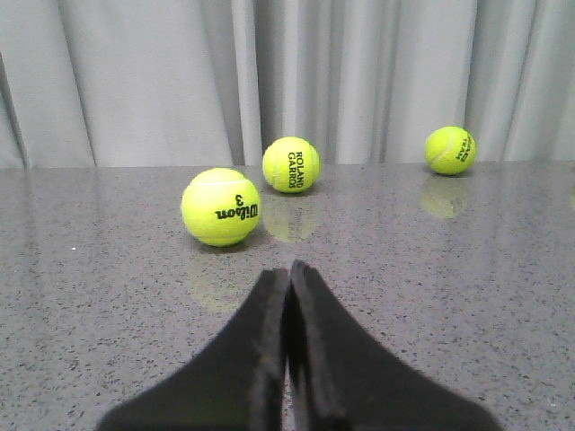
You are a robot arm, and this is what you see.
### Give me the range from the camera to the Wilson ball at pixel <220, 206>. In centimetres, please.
About 35.7 centimetres from the camera.

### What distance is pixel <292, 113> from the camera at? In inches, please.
I'd estimate 25.3 inches.

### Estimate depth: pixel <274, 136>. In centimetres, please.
67.2 centimetres from the camera.

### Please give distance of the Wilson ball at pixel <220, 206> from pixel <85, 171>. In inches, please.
14.1 inches

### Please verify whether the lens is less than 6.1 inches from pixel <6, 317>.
No

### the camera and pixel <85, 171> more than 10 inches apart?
Yes

